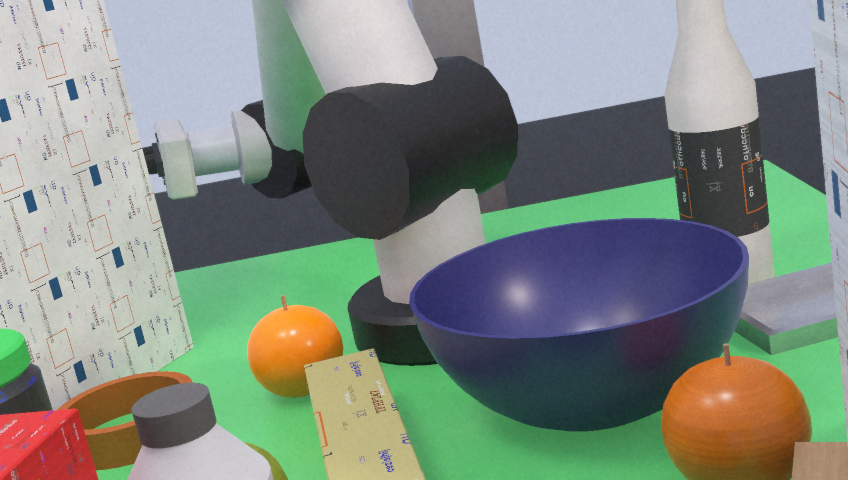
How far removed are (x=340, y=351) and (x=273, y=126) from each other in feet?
1.32

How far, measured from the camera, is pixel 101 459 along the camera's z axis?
2.223 ft

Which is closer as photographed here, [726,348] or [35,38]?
[726,348]

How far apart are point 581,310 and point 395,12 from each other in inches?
9.06

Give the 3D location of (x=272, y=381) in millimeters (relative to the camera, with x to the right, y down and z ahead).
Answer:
(-96, 90, 709)

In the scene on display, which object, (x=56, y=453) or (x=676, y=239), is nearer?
(x=56, y=453)

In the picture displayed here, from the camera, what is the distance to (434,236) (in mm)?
743

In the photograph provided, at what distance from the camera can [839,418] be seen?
575 mm

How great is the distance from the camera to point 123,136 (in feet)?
2.63

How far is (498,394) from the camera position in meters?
0.58

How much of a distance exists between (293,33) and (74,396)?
317 mm

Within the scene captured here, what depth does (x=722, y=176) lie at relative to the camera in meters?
0.74

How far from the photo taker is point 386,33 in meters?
0.73

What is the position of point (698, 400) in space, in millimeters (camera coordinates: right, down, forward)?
(124, 72, 503)

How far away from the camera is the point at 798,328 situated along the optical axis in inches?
26.00

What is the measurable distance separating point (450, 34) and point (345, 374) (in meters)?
1.71

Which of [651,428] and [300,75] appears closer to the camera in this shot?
[651,428]

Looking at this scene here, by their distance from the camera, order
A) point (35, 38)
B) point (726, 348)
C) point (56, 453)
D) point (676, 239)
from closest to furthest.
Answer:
point (56, 453)
point (726, 348)
point (676, 239)
point (35, 38)

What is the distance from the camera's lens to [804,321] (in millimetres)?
691

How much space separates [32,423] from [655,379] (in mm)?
297

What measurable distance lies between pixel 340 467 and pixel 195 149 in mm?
642

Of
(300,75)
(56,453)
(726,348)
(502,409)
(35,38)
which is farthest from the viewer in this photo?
(300,75)

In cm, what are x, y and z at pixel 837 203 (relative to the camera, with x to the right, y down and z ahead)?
(14.5, -1.3, 39.0)
